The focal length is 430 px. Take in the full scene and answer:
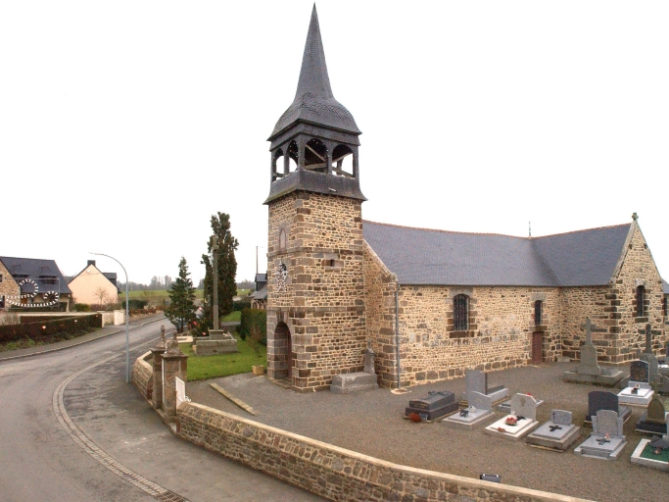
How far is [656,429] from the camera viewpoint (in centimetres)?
1133

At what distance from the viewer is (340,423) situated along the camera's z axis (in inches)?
522

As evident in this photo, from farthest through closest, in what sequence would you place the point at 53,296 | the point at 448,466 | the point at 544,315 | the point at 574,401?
1. the point at 53,296
2. the point at 544,315
3. the point at 574,401
4. the point at 448,466

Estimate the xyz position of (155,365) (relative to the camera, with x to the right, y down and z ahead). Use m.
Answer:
(-7.11, 4.52, 16.96)

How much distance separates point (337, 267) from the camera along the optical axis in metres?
18.7

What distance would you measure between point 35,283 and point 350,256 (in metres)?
51.9

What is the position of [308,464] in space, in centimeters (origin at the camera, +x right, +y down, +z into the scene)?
(-60, 487, 976)

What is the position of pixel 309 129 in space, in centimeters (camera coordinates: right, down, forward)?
(-110, -526, 1855)

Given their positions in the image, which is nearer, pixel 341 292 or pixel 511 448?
pixel 511 448

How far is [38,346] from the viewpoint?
35060 mm

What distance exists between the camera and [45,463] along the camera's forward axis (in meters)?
11.9

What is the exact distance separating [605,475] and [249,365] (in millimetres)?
17137

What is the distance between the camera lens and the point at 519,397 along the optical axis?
13097 millimetres

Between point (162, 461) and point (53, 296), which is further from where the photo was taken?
point (53, 296)

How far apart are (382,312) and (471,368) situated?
18.6 feet

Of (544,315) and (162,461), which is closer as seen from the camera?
(162,461)

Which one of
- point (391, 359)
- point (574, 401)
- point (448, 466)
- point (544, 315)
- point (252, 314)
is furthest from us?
point (252, 314)

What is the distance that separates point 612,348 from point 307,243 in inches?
644

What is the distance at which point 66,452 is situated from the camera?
1277cm

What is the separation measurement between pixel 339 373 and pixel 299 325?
2854mm

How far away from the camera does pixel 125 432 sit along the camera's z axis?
14.6 meters

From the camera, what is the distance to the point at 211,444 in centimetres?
1253

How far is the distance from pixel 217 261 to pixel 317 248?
22.8m
